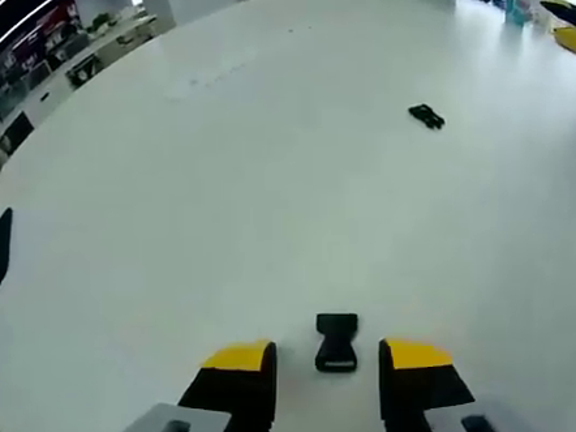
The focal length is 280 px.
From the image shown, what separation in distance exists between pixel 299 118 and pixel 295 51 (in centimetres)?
17.5

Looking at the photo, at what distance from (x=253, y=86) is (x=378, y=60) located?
0.156 metres

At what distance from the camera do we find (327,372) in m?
0.115

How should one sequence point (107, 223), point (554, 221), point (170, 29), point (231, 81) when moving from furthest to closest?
point (170, 29) → point (231, 81) → point (107, 223) → point (554, 221)

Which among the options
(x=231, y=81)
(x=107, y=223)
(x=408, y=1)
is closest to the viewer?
(x=107, y=223)

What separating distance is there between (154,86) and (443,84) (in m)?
0.402

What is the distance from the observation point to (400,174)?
0.177 m

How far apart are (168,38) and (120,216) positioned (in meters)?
0.642

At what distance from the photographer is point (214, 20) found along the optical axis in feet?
2.005

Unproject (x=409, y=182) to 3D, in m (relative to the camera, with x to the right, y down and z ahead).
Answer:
(0.081, -0.023, 0.172)

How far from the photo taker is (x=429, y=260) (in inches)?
5.43

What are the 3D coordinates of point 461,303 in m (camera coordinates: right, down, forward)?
(0.091, 0.047, 0.119)

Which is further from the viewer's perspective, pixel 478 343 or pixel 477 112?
pixel 477 112

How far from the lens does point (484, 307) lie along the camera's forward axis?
11.4cm

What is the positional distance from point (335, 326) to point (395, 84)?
0.245 meters

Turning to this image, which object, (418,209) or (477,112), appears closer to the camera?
(418,209)

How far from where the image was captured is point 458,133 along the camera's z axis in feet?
0.633

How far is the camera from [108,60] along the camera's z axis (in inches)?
102.36

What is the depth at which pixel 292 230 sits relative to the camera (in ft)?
0.545

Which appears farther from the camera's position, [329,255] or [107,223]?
[107,223]

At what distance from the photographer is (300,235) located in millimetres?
163

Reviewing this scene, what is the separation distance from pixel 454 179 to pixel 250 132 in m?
0.169

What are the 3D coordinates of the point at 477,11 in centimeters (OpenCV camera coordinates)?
(55.7, -64.1, 51.6)
